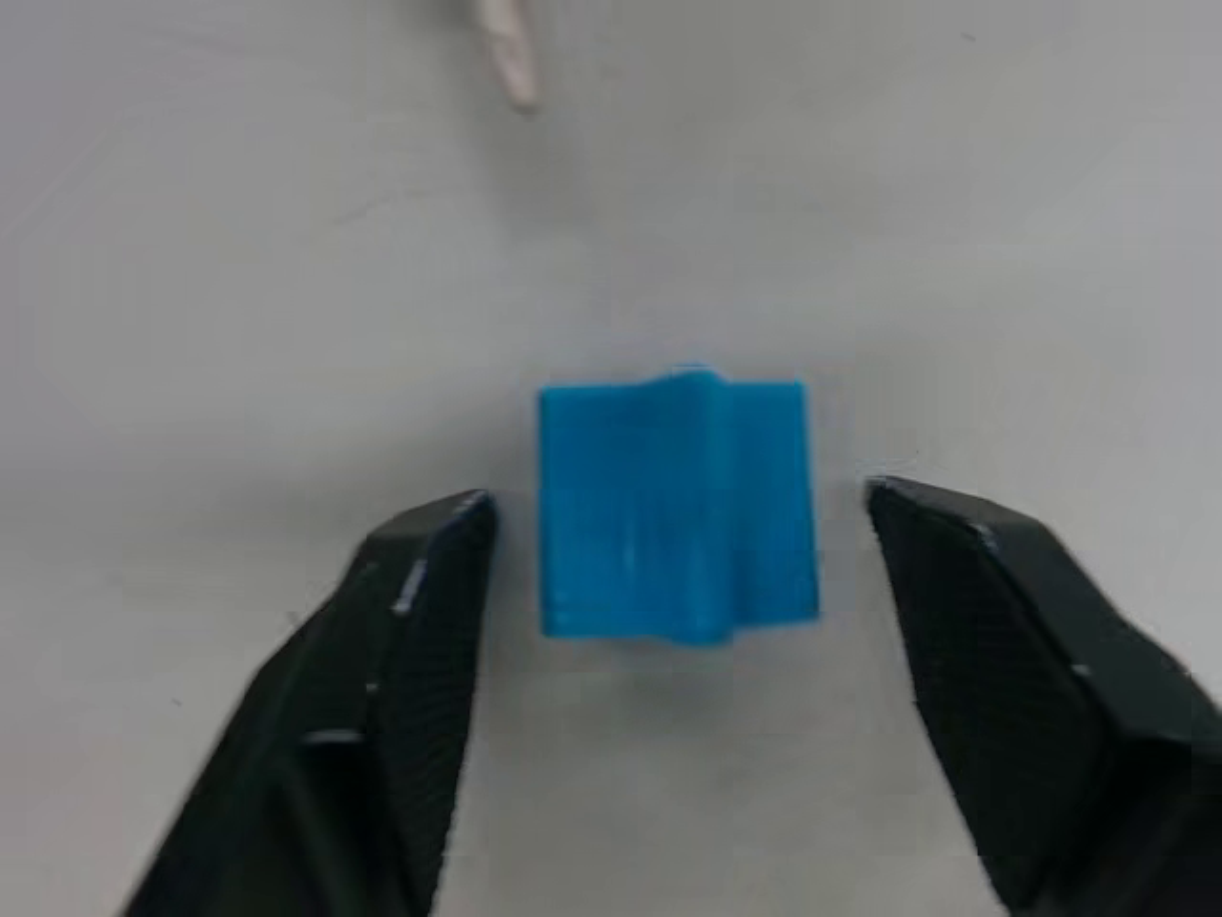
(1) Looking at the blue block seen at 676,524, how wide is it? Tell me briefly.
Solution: 3.3 cm
